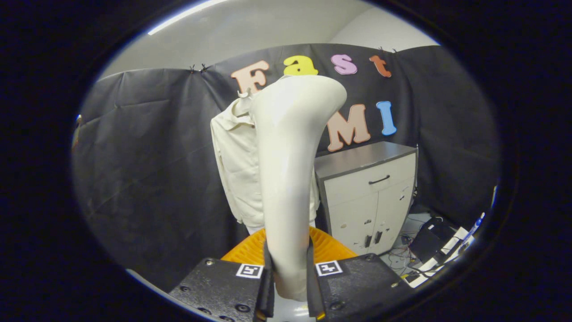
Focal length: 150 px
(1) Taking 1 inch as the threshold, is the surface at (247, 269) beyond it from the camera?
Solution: Yep
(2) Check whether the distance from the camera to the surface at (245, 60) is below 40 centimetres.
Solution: Nope
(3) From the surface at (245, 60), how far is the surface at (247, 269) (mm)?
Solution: 1231 millimetres
